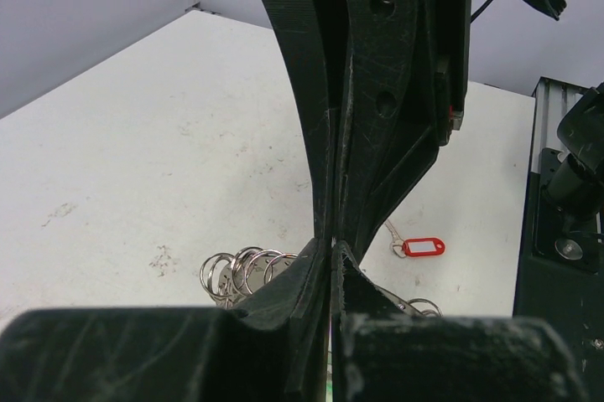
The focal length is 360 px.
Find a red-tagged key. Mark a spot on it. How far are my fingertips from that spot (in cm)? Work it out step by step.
Where the fingertips would meet: at (330, 246), depth ≈ 14.9 cm
Red-tagged key: at (427, 246), depth ≈ 40.5 cm
Ahead = object depth - fingertip depth = 40.5 - 14.9 = 25.6 cm
Right of the fingertips ≈ 9.9 cm
Down from the fingertips ≈ 2.9 cm
Straight-line distance = √(ahead² + right² + down²) = √(25.6² + 9.9² + 2.9²) = 27.6 cm
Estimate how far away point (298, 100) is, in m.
0.148
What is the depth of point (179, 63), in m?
0.621
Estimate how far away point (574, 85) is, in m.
0.634
